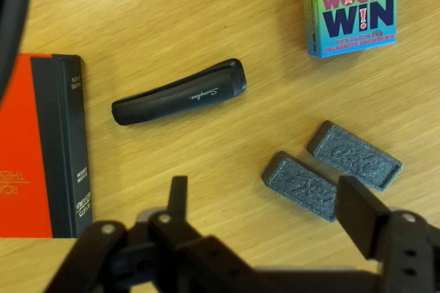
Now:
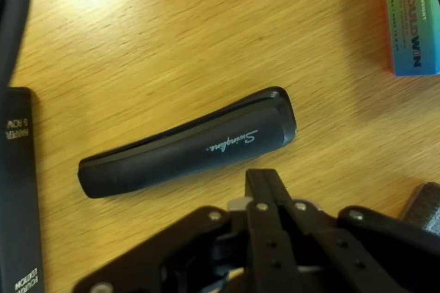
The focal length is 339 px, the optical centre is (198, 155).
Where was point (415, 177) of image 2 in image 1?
[320, 117]
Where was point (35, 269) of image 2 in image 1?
[85, 168]
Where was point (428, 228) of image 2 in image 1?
[320, 147]
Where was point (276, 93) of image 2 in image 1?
[234, 62]
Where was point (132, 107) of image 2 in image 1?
[144, 69]
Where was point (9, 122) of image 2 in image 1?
[72, 79]
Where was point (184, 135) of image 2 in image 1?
[176, 89]
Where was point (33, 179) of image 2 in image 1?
[83, 113]
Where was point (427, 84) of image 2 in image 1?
[329, 58]
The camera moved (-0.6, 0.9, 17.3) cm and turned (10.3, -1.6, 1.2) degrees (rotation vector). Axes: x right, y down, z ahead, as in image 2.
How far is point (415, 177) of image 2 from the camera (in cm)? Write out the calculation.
In image 1: (320, 117)
Lens distortion: small
Corrected for the turn = (320, 117) rotated by (-10.3, 1.6, -1.2) degrees = (330, 175)
Disparity in x = 330 - 415 = -85 px
Pixels from centre = 330 - 198 = 132 px
Depth = (focal length * move right - pixels from centre * move ahead) / disparity = (339 * (-0.6) - 132 * 17.3) / (-85) = (-203.4 - 2283.6) / (-85) = -2487 / (-85) = 29.3 cm
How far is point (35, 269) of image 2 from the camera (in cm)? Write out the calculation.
In image 1: (85, 168)
Lens distortion: small
Corrected for the turn = (85, 168) rotated by (-10.3, 1.6, -1.2) degrees = (94, 232)
Disparity in x = 94 - 35 = 59 px
Pixels from centre = 94 - 198 = -104 px
Depth = (focal length * move right - pixels from centre * move ahead) / disparity = (339 * (-0.6) - (-104) * 17.3) / 59 = (-203.4 - (-1799.2)) / 59 = 1595.8 / 59 = 27.0 cm
